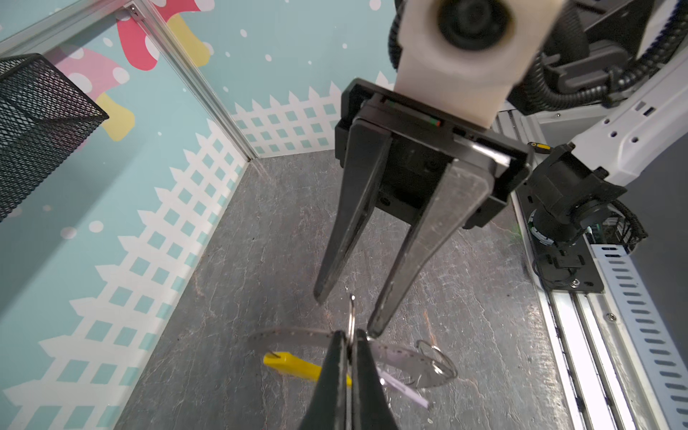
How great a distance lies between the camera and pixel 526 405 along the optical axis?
301 millimetres

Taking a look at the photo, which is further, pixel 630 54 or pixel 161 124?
pixel 161 124

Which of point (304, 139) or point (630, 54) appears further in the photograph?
point (304, 139)

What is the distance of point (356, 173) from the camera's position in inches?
4.46

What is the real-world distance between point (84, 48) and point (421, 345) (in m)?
0.77

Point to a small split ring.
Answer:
(351,316)

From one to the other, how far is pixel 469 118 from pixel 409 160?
0.03 m

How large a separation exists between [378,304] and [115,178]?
2.045ft

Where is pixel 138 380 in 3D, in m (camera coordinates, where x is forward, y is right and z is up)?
(0.493, -0.432, -0.330)

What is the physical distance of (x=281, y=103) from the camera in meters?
0.67

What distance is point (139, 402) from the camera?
0.44 meters

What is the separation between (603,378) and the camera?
298 mm

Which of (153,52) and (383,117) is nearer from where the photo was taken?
(383,117)

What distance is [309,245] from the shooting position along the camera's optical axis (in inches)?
20.96

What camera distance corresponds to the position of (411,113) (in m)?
0.12

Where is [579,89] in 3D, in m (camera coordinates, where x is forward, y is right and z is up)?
(0.161, 0.155, 0.074)

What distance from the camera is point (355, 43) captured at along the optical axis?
524 mm

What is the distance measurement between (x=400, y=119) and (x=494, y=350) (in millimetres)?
367
